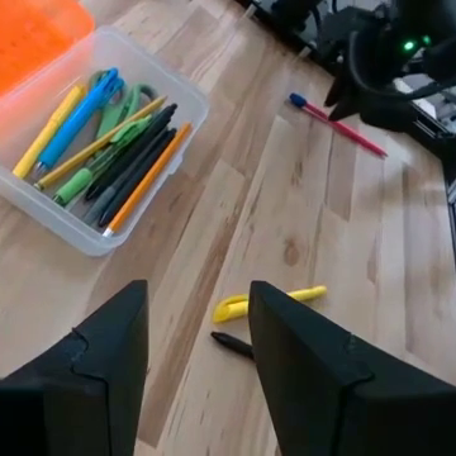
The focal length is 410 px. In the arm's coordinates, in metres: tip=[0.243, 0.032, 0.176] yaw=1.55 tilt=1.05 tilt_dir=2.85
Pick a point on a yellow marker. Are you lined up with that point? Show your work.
Yellow marker: at (76, 95)
Where the gripper would land, going straight down: (53, 429)
Gap right in the picture: about -0.033 m (as if seen from straight overhead; perspective puts the point's pixel right of the landing spot)
Gap up in the picture: about 0.264 m
Picture right, in the arm's axes = (cos(yaw), sin(yaw)) = (cos(1.55), sin(1.55)) = (0.021, 1.000)
Picture up, in the arm's axes = (-sin(yaw), cos(yaw)) = (-1.000, 0.021)
Move = gap right * picture right + gap up * picture up = -0.033 * (0.021, 1.000) + 0.264 * (-1.000, 0.021) = (-0.265, -0.027) m
Target = tip + move = (0.243, 0.032) + (-0.265, -0.027) = (-0.022, 0.005) m
Length of the move = sqrt((-0.265)^2 + (-0.027)^2) = 0.266 m
Lined up (within 0.02 m)? 0.266 >= 0.02, so no
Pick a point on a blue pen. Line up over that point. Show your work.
Blue pen: at (109, 84)
Where the gripper would land, going straight down: (53, 429)
Gap right in the picture: about -0.007 m (as if seen from straight overhead; perspective puts the point's pixel right of the landing spot)
Gap up in the picture: about 0.282 m
Picture right, in the arm's axes = (cos(yaw), sin(yaw)) = (cos(1.55), sin(1.55)) = (0.021, 1.000)
Picture up, in the arm's axes = (-sin(yaw), cos(yaw)) = (-1.000, 0.021)
Move = gap right * picture right + gap up * picture up = -0.007 * (0.021, 1.000) + 0.282 * (-1.000, 0.021) = (-0.282, -0.001) m
Target = tip + move = (0.243, 0.032) + (-0.282, -0.001) = (-0.039, 0.031) m
Length of the move = sqrt((-0.282)^2 + (-0.001)^2) = 0.282 m
Lined up before moving (within 0.02 m)? 0.282 >= 0.02, so no
